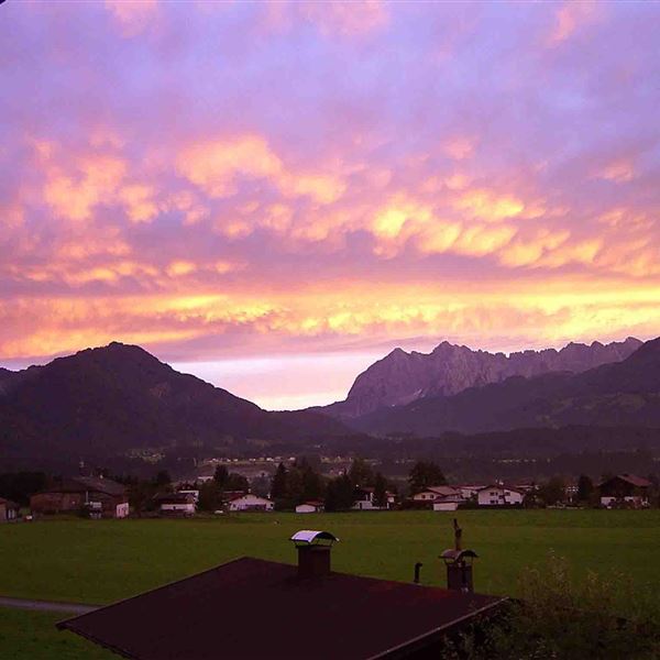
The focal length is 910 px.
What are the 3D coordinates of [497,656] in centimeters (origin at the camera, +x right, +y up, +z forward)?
(264, -512, 1429)

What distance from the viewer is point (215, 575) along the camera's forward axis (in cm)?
2184

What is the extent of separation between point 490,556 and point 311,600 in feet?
129

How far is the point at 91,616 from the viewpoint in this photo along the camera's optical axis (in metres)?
20.9

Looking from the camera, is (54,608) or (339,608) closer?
(339,608)

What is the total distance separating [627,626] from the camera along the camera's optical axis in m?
13.8

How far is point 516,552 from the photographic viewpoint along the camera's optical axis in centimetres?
5734

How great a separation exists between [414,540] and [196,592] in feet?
166

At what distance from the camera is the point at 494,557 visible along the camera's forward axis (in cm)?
5438

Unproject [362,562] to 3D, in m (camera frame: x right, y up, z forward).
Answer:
(1.87, -13.43, 52.50)

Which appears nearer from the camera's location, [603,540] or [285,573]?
[285,573]

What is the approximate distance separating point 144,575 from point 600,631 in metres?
38.5

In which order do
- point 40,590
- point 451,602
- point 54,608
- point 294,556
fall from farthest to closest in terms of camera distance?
point 294,556 > point 40,590 > point 54,608 > point 451,602

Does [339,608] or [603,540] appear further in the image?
[603,540]

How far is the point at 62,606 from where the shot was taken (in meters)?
38.1

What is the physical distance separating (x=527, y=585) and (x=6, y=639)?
21379mm

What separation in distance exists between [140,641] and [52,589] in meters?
28.7

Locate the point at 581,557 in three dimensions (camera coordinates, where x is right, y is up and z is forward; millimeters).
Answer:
(15009, -13564, 54312)

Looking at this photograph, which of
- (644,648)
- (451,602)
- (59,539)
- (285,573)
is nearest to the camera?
(644,648)

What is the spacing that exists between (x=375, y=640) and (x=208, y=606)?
528 cm

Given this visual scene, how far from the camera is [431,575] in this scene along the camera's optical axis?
45375 mm

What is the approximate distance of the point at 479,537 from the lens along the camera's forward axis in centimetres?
7112

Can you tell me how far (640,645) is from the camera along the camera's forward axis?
44.6 ft
